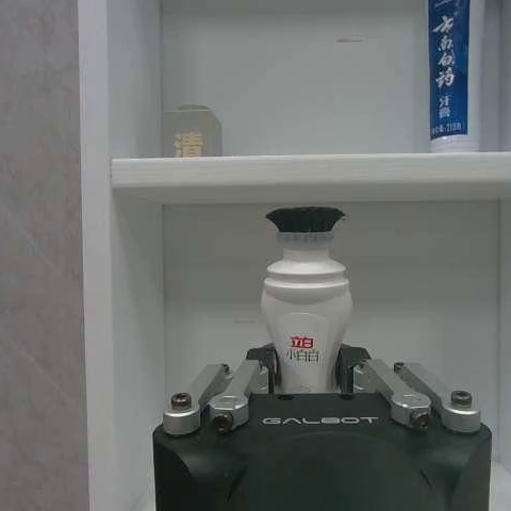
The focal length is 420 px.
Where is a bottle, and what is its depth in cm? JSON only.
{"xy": [455, 20], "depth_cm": 28.1}
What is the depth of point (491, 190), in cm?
26.5
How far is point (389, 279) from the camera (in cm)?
32.5
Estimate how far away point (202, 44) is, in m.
0.31
